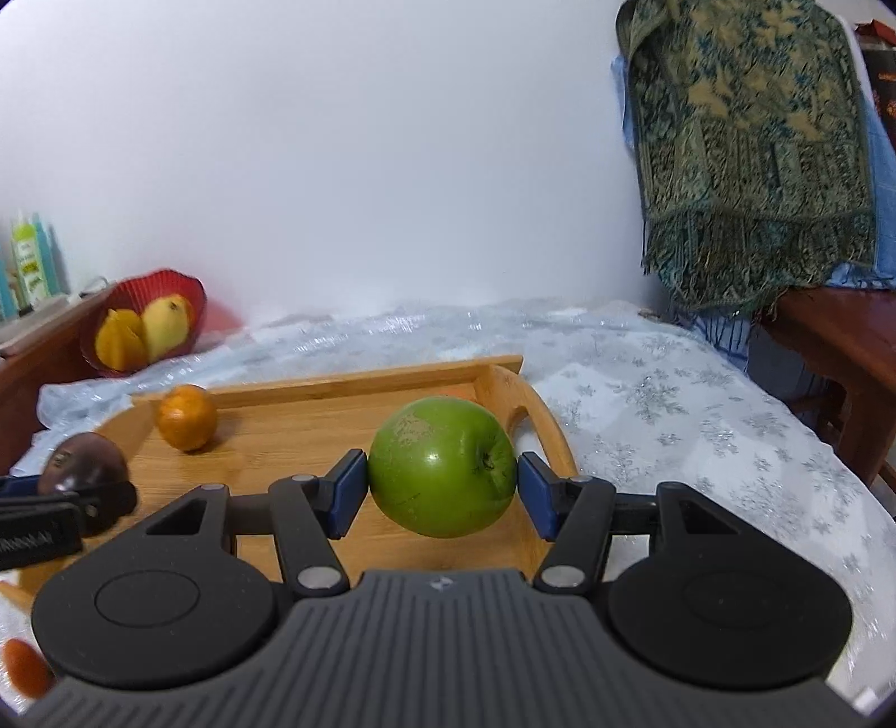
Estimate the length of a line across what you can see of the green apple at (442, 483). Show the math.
Real size ≈ 4.7 cm
Edges: (442, 396), (442, 538)
Size in the image = 538 - 396 = 142 px
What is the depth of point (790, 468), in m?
0.224
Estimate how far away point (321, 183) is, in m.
0.592
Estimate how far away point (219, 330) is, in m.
0.682
